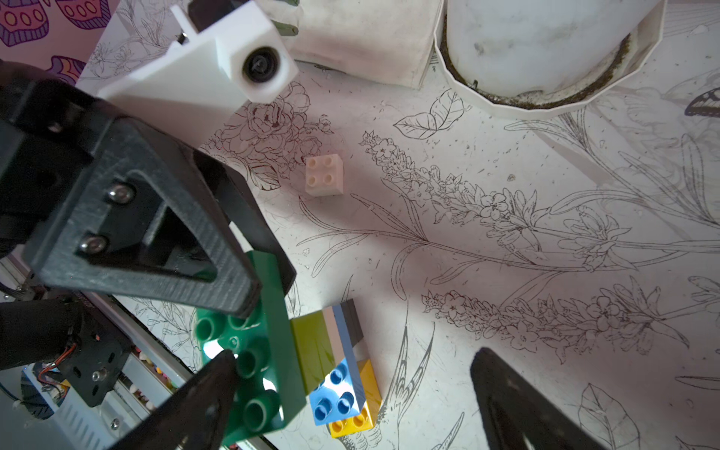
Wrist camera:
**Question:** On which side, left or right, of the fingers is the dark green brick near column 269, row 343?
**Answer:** left

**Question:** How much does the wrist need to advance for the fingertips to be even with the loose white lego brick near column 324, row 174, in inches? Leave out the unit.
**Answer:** 6.5

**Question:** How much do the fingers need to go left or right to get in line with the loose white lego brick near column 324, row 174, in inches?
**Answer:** 1.1 left

